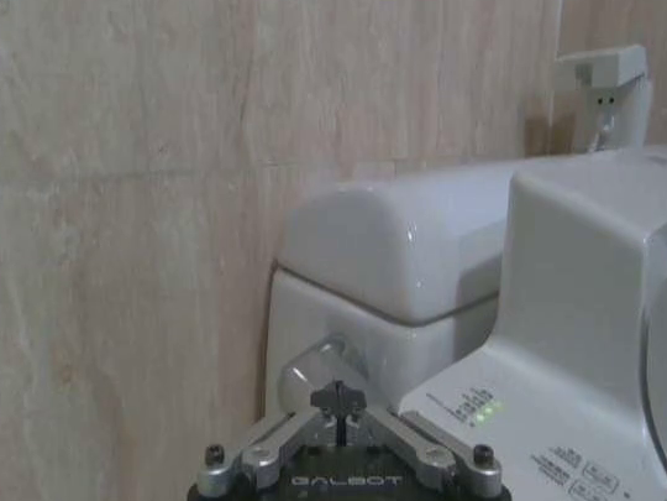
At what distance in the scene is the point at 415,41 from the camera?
1.651 ft

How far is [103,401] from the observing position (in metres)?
0.28

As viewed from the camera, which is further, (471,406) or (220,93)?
(220,93)

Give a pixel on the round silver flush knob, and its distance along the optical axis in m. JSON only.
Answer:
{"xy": [314, 375], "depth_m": 0.241}

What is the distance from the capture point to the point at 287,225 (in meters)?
0.34

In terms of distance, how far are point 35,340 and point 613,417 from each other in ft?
1.08

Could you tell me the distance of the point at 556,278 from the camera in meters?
0.20

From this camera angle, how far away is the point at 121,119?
283mm

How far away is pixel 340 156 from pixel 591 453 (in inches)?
12.47

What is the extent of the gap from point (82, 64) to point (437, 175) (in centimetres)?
25.7

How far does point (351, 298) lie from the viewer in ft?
0.91

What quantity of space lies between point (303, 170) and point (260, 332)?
0.412 feet

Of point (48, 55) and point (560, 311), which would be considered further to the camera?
point (48, 55)

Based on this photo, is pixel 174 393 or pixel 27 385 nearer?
pixel 27 385

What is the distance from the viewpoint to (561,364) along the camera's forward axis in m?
0.20

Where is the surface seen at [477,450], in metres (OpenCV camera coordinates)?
(0.046, 0.048, 0.128)

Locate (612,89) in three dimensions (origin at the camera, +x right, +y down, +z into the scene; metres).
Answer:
(0.469, -0.202, 0.696)

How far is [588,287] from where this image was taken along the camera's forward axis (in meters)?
0.20
